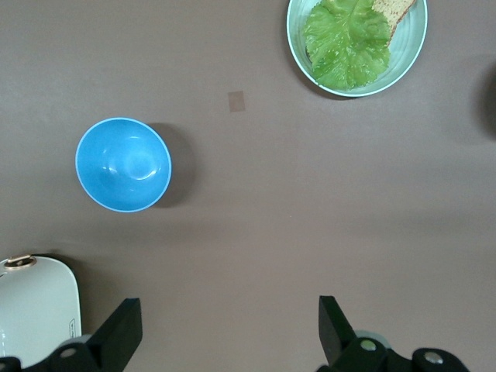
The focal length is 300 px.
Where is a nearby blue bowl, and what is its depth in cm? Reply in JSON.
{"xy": [123, 164], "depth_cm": 46.6}
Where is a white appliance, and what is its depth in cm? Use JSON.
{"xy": [35, 306], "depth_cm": 41.2}
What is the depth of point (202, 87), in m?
0.45
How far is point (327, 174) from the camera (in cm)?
48.0
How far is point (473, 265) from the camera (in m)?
0.51
